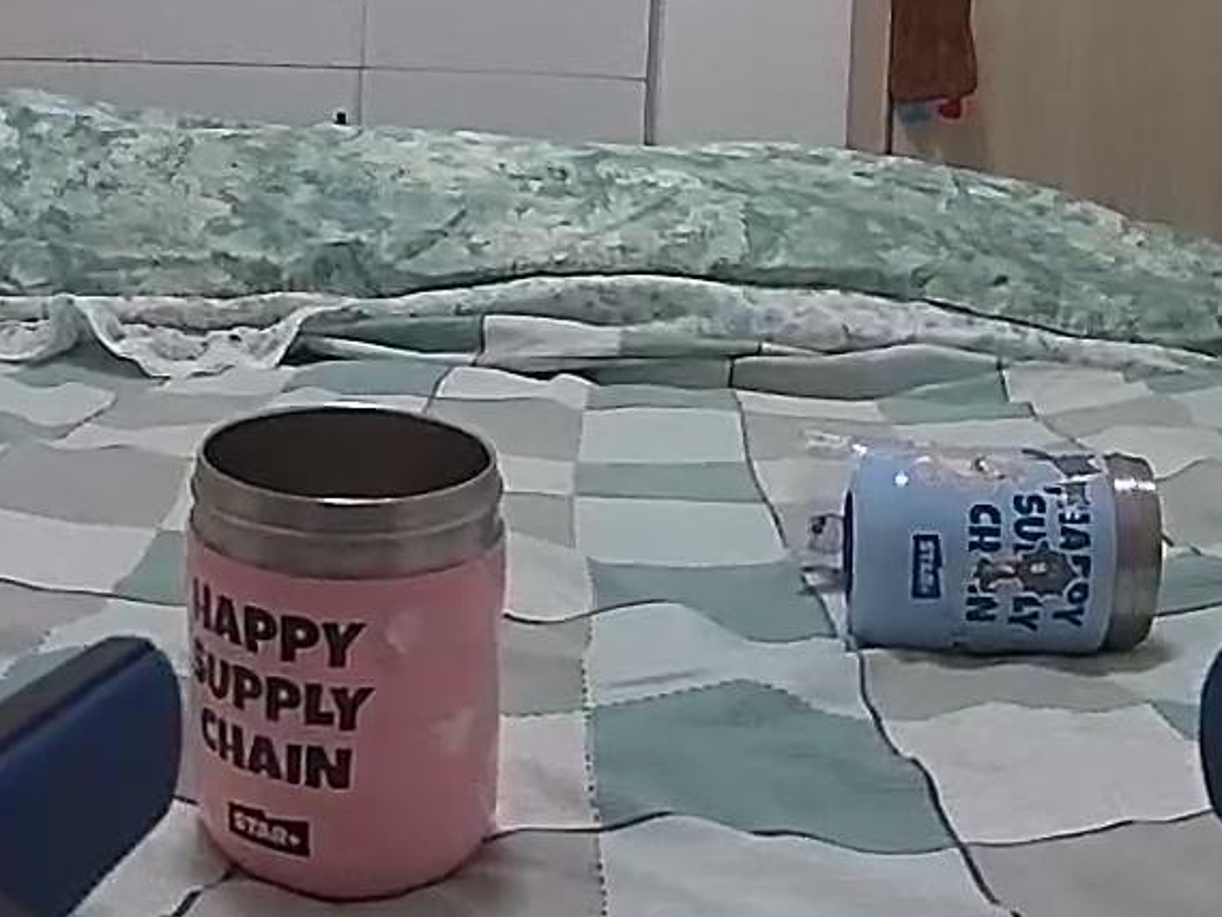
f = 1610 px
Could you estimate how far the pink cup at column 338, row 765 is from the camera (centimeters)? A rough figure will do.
37 cm
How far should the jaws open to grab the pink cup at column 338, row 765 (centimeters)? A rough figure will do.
8 cm
